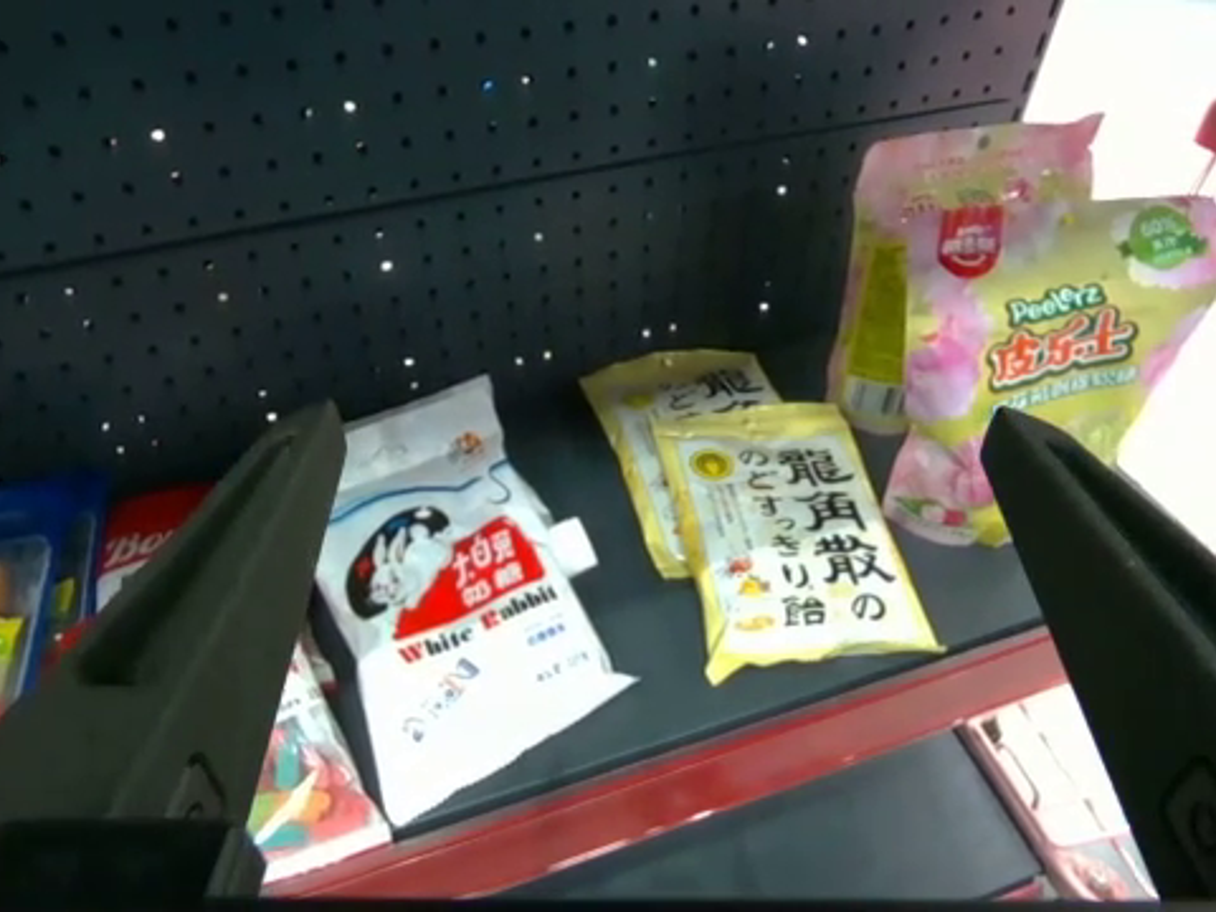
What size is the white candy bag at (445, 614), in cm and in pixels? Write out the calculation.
Physical span: about 21.6 cm
Endpoints: (355, 424), (514, 758)
Span in pixels = sqrt((514 - 355)^2 + (758 - 424)^2) = 370 px
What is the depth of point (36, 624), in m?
0.451
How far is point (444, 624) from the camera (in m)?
0.441
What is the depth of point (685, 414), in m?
0.574
